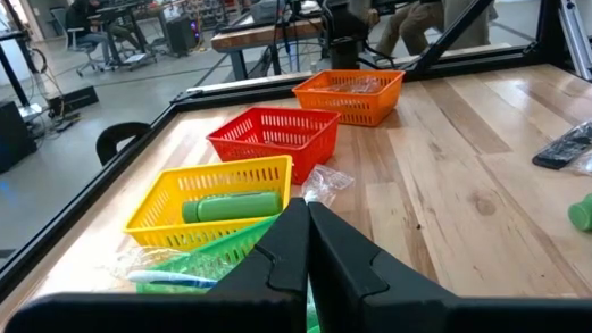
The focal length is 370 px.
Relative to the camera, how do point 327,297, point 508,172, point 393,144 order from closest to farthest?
point 327,297, point 508,172, point 393,144

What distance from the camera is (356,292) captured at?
0.204 ft

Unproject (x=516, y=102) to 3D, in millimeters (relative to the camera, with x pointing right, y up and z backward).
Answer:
(357, 104, -613)

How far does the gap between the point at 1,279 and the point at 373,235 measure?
1.342 feet

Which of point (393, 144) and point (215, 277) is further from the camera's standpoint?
point (393, 144)

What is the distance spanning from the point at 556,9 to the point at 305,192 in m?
0.68

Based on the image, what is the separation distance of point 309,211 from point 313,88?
0.62 meters

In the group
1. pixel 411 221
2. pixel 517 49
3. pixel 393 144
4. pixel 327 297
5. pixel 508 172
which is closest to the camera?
pixel 327 297

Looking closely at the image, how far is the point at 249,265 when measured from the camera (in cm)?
6.8

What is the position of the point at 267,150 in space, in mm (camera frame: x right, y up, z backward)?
(-38, 21, -486)

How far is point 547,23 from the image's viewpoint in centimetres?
72.5

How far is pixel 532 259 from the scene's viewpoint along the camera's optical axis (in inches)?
12.93

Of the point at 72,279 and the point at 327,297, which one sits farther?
the point at 72,279

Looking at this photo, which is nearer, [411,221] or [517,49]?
[411,221]

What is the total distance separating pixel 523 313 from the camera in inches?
1.41

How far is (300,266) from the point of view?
0.07 m

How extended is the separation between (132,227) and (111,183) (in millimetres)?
252

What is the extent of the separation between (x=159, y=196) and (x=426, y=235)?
11.93 inches

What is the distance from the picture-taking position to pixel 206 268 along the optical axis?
1.002 ft

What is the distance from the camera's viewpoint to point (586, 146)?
1.483 feet

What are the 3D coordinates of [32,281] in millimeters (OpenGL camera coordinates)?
(-303, -132, -404)

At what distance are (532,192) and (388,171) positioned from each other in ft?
0.52

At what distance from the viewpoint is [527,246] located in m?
0.34
